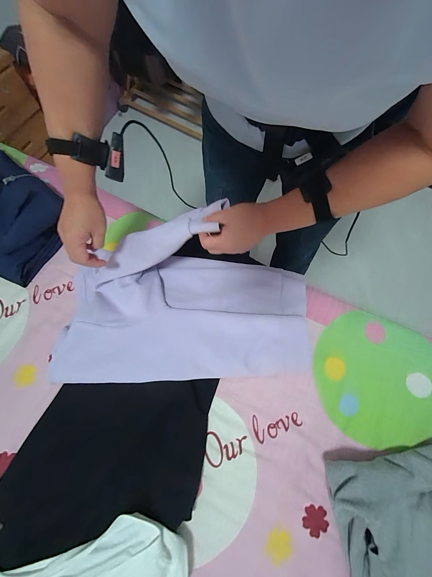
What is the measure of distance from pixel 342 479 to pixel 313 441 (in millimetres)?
81

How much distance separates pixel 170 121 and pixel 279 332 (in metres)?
1.457

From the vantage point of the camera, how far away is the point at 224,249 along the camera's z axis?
407 millimetres

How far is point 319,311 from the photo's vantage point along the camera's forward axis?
0.573m

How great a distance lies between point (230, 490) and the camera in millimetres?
460

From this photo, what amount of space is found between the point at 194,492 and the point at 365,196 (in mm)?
556

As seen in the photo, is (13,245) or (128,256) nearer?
(128,256)

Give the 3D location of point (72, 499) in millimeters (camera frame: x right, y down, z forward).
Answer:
(-238, 349, 405)

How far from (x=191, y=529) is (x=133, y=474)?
0.143m

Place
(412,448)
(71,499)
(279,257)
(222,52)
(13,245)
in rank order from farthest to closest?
(279,257) → (13,245) → (412,448) → (71,499) → (222,52)

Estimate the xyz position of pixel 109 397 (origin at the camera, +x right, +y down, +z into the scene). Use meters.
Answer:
(-0.210, 0.213, 0.480)

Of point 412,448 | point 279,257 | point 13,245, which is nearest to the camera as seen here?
point 412,448

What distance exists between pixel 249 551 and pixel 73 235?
2.044 ft

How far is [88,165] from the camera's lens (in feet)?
1.252

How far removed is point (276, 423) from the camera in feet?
1.641

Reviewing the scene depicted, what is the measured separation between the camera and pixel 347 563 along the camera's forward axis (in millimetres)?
423

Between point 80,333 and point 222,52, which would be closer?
point 222,52

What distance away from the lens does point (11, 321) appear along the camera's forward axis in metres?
0.577

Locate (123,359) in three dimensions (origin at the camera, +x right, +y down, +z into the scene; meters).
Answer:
(-0.188, 0.143, 0.492)

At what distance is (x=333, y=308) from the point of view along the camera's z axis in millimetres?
587

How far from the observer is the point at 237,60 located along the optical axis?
182 mm

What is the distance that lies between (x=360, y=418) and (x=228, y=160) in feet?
2.140

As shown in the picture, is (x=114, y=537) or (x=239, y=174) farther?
(x=239, y=174)
